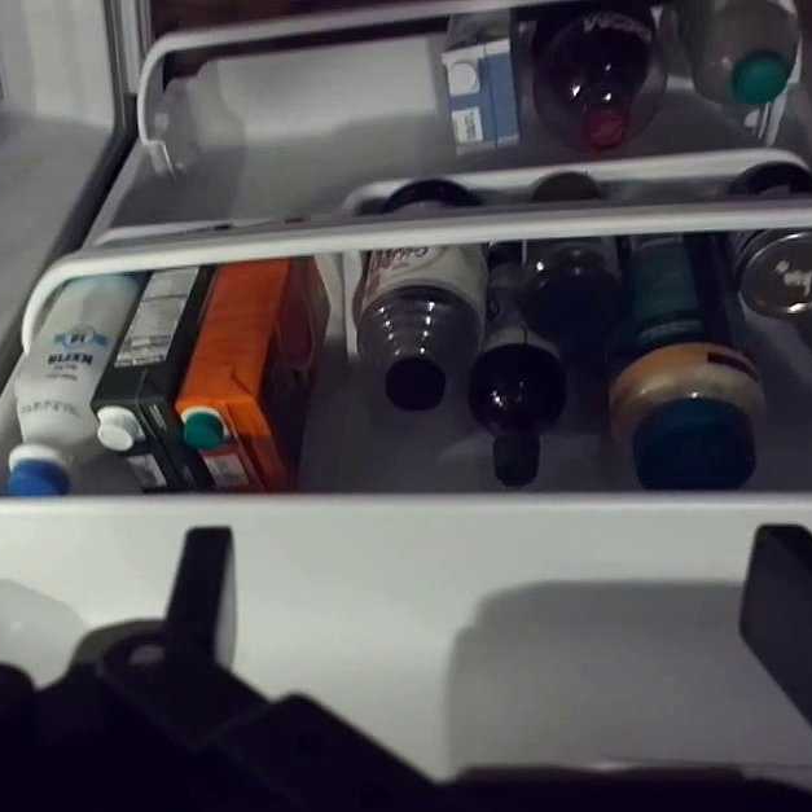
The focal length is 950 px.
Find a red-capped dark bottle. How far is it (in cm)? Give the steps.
Position in the image: (601, 73)
Edge pixels: (534, 79), (665, 72)
Size in pixels = sqrt((665 - 534)^2 + (79 - 72)^2) = 131 px
Real size ≈ 10.9 cm
Distance from the camera = focal length * real size / size in pixels = 950 * 10.9 / 131 = 79.0 cm
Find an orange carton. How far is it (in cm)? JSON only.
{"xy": [244, 396], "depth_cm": 61.5}
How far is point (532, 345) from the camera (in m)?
0.667
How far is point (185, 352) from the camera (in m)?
0.657
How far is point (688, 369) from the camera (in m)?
0.594
